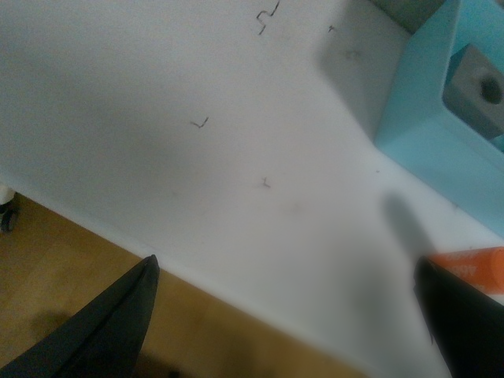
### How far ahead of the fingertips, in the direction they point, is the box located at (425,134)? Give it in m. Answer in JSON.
{"estimate_m": 0.246}

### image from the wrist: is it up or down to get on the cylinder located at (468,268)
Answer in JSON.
{"estimate": "down"}

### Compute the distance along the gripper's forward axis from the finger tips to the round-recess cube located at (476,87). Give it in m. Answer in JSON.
{"estimate_m": 0.314}

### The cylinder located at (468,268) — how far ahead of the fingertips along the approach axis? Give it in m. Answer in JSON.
{"estimate_m": 0.158}

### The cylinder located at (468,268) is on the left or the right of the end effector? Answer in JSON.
{"estimate": "right"}

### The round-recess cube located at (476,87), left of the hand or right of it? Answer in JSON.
{"estimate": "right"}

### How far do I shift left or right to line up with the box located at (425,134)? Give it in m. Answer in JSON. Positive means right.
{"right_m": 0.179}

